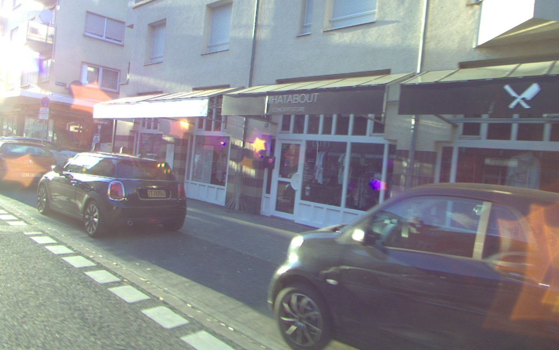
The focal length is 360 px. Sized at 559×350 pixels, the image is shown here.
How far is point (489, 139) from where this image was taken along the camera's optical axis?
6643mm

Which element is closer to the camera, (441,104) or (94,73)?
(441,104)

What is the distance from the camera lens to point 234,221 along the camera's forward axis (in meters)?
9.65

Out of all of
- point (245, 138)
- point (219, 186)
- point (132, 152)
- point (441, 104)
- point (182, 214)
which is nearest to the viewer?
point (441, 104)

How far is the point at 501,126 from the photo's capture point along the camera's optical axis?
612 centimetres

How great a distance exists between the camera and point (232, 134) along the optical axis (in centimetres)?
1116

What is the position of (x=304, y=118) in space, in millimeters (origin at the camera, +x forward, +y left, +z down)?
(7666, -536, -1163)

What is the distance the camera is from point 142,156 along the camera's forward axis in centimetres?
1687

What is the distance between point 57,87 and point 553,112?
82.5 feet

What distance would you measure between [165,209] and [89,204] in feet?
4.00

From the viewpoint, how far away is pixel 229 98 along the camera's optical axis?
1135 cm

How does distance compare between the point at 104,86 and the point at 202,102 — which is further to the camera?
the point at 104,86

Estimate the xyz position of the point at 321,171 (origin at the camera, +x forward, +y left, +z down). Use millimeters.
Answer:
(9309, -1099, -91)

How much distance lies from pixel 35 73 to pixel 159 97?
52.1 feet

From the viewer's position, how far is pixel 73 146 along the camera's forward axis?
25.5 m

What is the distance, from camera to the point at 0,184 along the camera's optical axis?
424 inches

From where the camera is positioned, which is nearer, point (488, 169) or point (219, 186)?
point (488, 169)

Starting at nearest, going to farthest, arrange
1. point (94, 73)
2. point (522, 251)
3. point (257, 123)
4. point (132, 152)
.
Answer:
1. point (522, 251)
2. point (257, 123)
3. point (132, 152)
4. point (94, 73)

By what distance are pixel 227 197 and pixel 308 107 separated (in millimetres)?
5053

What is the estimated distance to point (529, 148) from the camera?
6.15 metres

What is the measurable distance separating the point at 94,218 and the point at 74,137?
64.2ft

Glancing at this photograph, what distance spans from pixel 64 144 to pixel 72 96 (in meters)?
5.86

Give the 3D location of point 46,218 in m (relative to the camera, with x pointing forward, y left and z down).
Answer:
(7.90, 4.91, 0.88)
